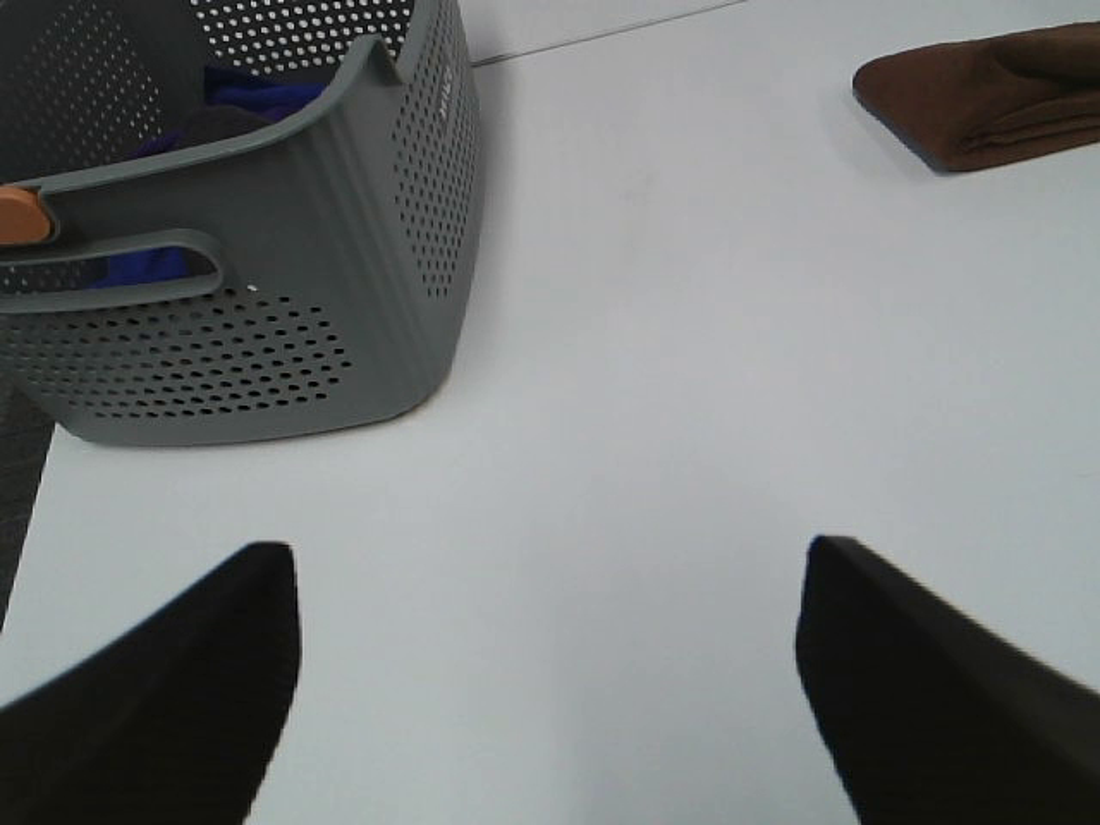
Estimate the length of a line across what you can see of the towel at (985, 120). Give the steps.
True size ≈ 8.0 cm
Edges: (973, 40), (992, 168)
Size in the image = √((992 - 973)² + (168 - 40)²) = 129 px
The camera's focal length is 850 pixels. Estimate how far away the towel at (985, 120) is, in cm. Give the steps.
Depth = focal length · true size / size in the image = 850 · 8.0 / 129 = 52.7 cm
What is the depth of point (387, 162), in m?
0.377
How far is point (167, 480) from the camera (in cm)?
47.1
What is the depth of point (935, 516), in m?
0.387
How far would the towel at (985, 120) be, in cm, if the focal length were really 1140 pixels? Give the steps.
Depth = focal length · true size / size in the image = 1140 · 8.0 / 129 = 70.7 cm
